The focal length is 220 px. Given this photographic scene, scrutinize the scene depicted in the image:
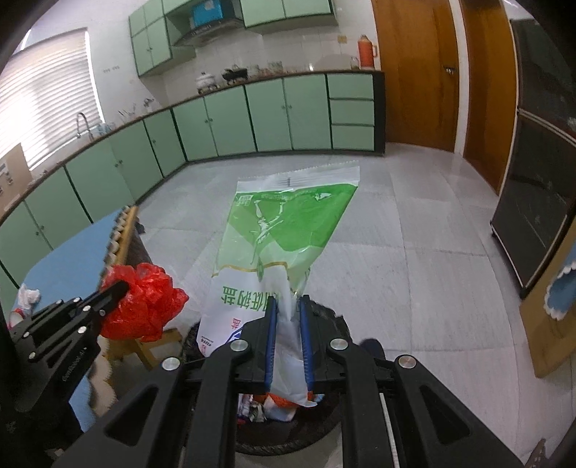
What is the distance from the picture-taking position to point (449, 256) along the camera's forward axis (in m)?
0.85

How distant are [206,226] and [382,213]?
103.1 centimetres

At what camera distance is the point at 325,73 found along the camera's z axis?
1.46 metres

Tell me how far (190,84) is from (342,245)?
2820 mm

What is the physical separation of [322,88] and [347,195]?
6.092 feet

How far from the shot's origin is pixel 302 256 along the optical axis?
137 mm

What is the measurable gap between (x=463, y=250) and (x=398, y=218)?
0.40m

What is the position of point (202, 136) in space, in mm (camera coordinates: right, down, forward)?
(-922, -1067, 2127)

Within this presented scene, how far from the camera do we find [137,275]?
0.17 metres

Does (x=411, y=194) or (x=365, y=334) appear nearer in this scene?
(x=365, y=334)

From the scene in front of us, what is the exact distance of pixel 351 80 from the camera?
4.721 ft

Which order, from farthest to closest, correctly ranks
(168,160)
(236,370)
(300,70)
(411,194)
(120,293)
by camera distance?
1. (168,160)
2. (300,70)
3. (411,194)
4. (120,293)
5. (236,370)

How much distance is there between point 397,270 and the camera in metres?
0.84

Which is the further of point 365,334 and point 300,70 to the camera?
point 300,70

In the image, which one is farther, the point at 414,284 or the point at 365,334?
the point at 414,284

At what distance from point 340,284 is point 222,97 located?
198.2 centimetres

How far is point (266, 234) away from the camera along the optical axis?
159 mm

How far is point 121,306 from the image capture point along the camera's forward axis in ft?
0.44

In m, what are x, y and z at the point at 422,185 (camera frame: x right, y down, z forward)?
(0.961, -0.357, 1.362)

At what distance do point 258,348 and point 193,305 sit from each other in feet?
2.90

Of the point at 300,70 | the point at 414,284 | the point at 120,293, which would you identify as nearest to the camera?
the point at 120,293

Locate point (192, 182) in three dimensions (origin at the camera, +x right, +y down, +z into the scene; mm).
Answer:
(-912, -500, 1955)

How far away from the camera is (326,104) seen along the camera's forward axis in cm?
163.8
